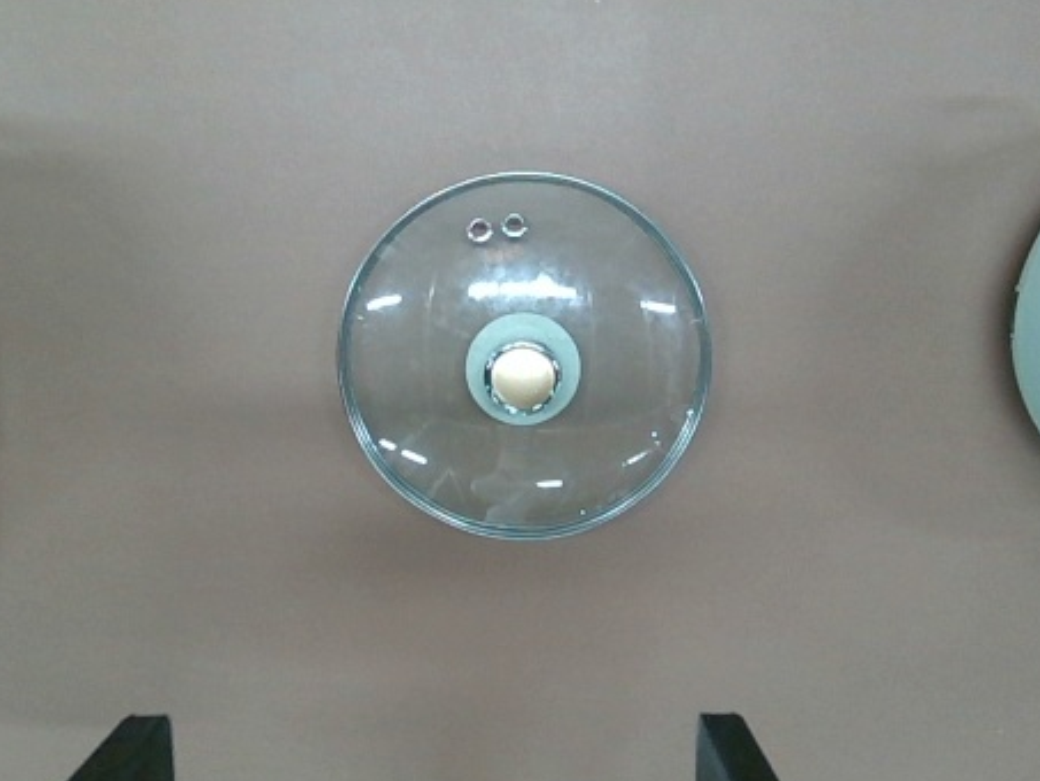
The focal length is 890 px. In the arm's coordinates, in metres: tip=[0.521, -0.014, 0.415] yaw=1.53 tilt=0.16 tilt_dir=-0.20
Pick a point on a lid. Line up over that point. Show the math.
Lid: at (524, 341)
Where the gripper would land: (492, 344)
Offset right in the image ~ 0.019 m
Offset up in the image ~ 0.003 m
Image right, in the arm's axes = (cos(yaw), sin(yaw)) = (cos(1.53), sin(1.53)) = (0.041, 0.999)
Image up, in the arm's axes = (-sin(yaw), cos(yaw)) = (-0.999, 0.041)
Move = offset right * image right + offset up * image up = 0.019 * (0.041, 0.999) + 0.003 * (-0.999, 0.041) = (-0.002, 0.019) m
Goal = tip + move = (0.521, -0.014) + (-0.002, 0.019) = (0.519, 0.005) m
Distance to move = sqrt((-0.002)**2 + 0.019**2) = 0.019 m
Lined up already (within 0.02 m)? 0.019 < 0.02, so yes
